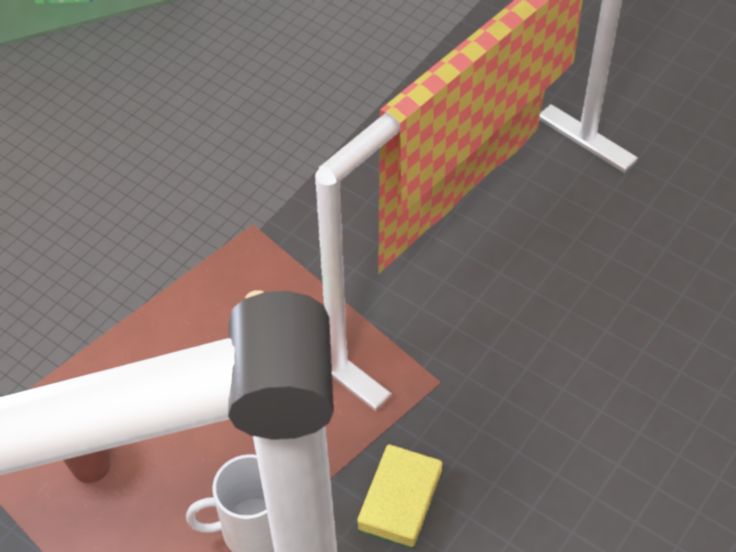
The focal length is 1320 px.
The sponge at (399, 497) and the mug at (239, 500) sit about 0.2 m from each other.
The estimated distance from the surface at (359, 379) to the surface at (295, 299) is 0.7 m.
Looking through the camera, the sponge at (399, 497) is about 1.6 m away.
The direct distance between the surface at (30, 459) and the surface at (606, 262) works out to 1.0 m.
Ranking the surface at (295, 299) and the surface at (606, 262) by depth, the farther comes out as the surface at (606, 262).
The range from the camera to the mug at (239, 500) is 1.6 m.
